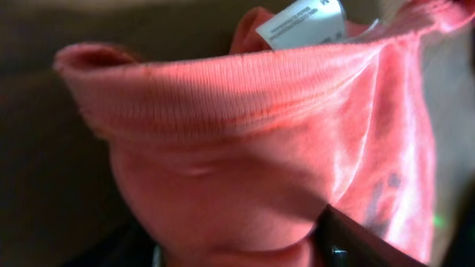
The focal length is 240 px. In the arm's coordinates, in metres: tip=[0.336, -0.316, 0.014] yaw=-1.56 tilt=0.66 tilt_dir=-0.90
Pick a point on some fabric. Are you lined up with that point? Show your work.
Fabric: pixel (215, 191)
Where the gripper would land if lowered straight down: (237, 219)
Offset right in the image ≈ -0.017 m
Offset up in the image ≈ 0.017 m
Image right, in the arm's axes = (cos(yaw), sin(yaw)) = (cos(-1.56), sin(-1.56)) = (0.011, -1.000)
Image up, in the arm's axes = (-sin(yaw), cos(yaw)) = (1.000, 0.011)
Move = offset right · image right + offset up · image up = -0.017 · (0.011, -1.000) + 0.017 · (1.000, 0.011) = (0.017, 0.017) m
New position = tip + move = (0.336, -0.316) + (0.017, 0.017) = (0.353, -0.299) m
Length of the move = √(0.017² + 0.017²) = 0.024 m
Lined up (within 0.02 m)? 0.024 ≥ 0.02, so no
